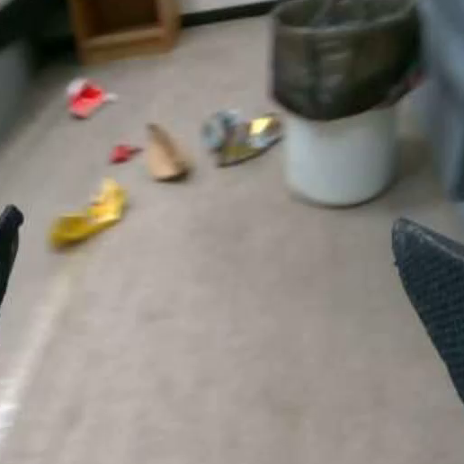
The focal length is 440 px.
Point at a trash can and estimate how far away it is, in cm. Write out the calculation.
Position in the image: (345, 40)
Endpoints: (273, 93), (403, 93)
Apparent span = 403 - 273 = 130 px
Physical span ≈ 22.1 cm
Depth = focal length · physical span / apparent span = 440 · 22.1 / 130 = 74.8 cm
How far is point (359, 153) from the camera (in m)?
0.787
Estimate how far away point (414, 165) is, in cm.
90.0
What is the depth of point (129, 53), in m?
1.867
